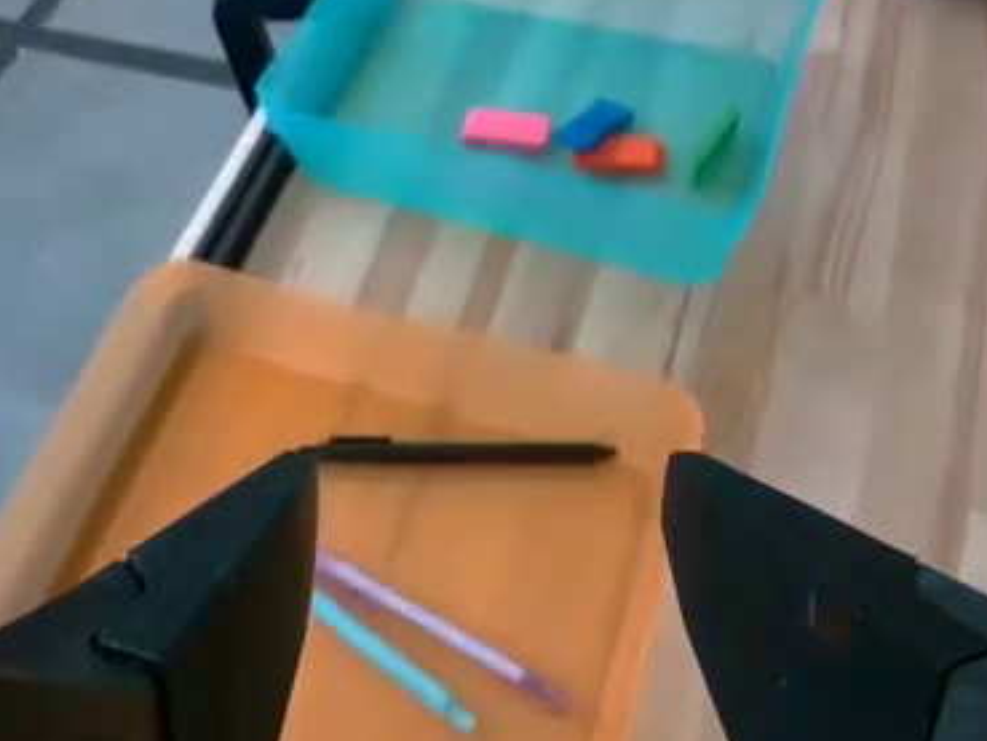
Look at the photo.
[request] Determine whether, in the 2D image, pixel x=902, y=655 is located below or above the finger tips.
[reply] below
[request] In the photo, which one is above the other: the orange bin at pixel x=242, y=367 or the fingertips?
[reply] the orange bin at pixel x=242, y=367
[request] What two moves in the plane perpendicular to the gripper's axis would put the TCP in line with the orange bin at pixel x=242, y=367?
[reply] 107 mm to the left, 107 mm down
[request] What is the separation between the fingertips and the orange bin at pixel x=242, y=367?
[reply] 350 mm
